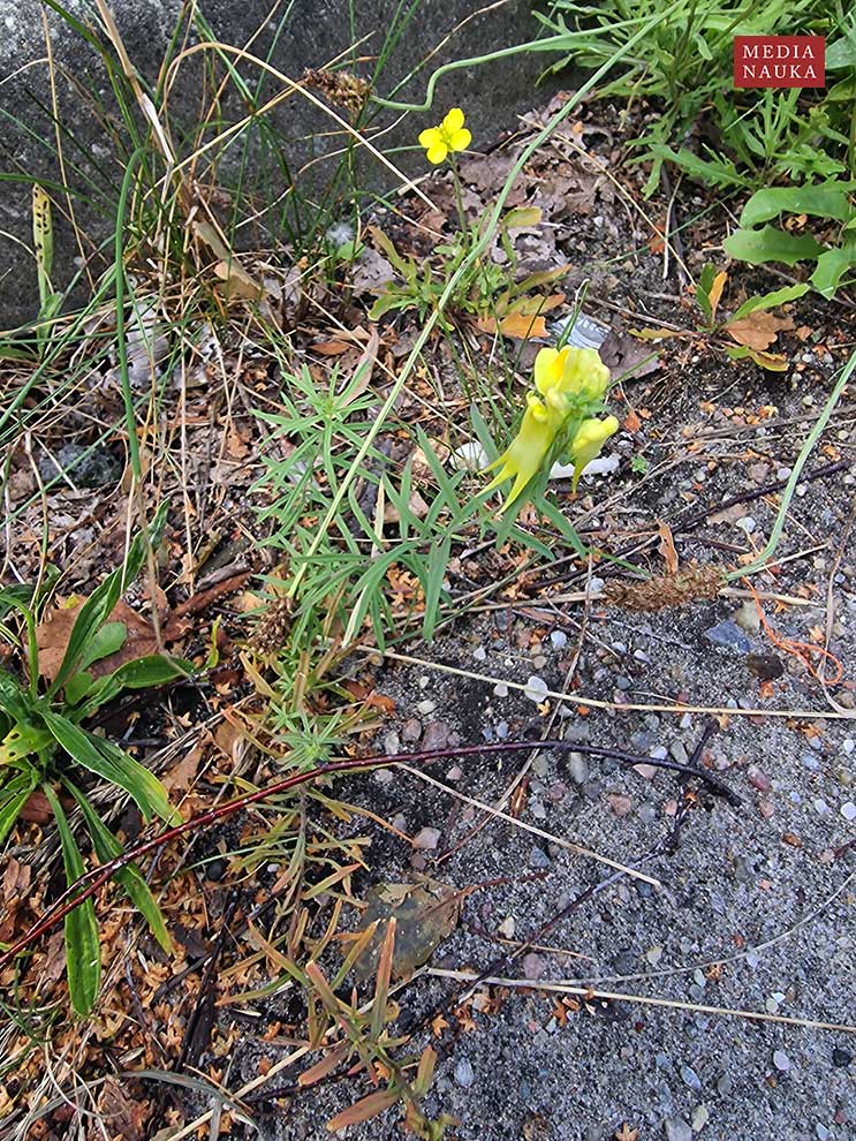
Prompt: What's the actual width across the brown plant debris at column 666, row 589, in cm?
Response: 1.2 cm.

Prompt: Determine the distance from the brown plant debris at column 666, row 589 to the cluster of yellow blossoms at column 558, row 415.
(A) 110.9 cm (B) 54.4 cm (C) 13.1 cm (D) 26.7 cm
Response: (C)

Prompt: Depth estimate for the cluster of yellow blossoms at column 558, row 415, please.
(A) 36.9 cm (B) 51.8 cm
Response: (A)

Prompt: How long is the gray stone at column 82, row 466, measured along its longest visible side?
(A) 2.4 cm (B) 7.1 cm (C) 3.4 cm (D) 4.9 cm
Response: (C)

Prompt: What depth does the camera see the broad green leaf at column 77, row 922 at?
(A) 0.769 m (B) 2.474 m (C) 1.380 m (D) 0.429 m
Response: (D)

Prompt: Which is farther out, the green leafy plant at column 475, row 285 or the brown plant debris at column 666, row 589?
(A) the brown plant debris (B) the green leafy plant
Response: (B)

